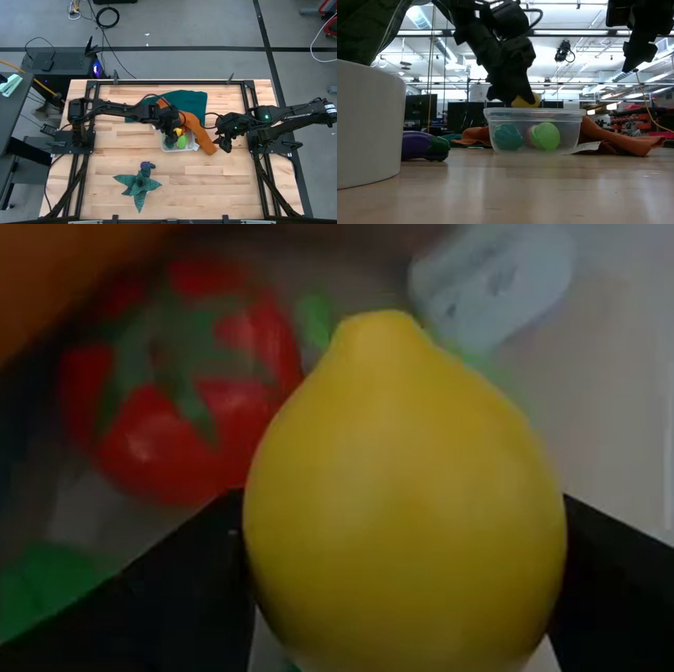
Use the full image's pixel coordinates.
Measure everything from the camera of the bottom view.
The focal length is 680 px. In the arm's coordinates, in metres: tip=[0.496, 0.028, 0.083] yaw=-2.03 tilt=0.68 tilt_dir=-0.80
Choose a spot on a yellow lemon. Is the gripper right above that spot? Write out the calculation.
Yellow lemon: pixel (403, 530)
Going straight down, the gripper lands at: (395, 529)
Offset right in the picture ≈ -0.010 m
Offset up in the picture ≈ -0.004 m
Picture right, in the arm's axes = (cos(yaw), sin(yaw)) = (cos(-2.03), sin(-2.03)) = (-0.443, -0.896)
Picture up, in the arm's axes = (-sin(yaw), cos(yaw)) = (0.896, -0.443)
Move = offset right × picture right + offset up × picture up = -0.010 × (-0.443, -0.896) + (-0.004) × (0.896, -0.443) = (0.001, 0.011) m
Target = tip + move = (0.496, 0.028) + (0.001, 0.011) = (0.497, 0.039) m
Distance to move = √(0.001² + 0.011²) = 0.011 m
Lined up (within 0.02 m)? 0.011 < 0.02, so yes
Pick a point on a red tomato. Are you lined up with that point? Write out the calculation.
Red tomato: pixel (172, 394)
Going straight down, the gripper lands at: (395, 529)
Offset right in the picture ≈ -0.036 m
Offset up in the picture ≈ 0.029 m
Picture right, in the arm's axes = (cos(yaw), sin(yaw)) = (cos(-2.03), sin(-2.03)) = (-0.443, -0.896)
Picture up, in the arm's axes = (-sin(yaw), cos(yaw)) = (0.896, -0.443)
Move = offset right × picture right + offset up × picture up = -0.036 × (-0.443, -0.896) + 0.029 × (0.896, -0.443) = (0.042, 0.019) m
Target = tip + move = (0.496, 0.028) + (0.042, 0.019) = (0.538, 0.047) m
Distance to move = √(0.042² + 0.019²) = 0.046 m
Lined up (within 0.02 m)? 0.046 ≥ 0.02, so no
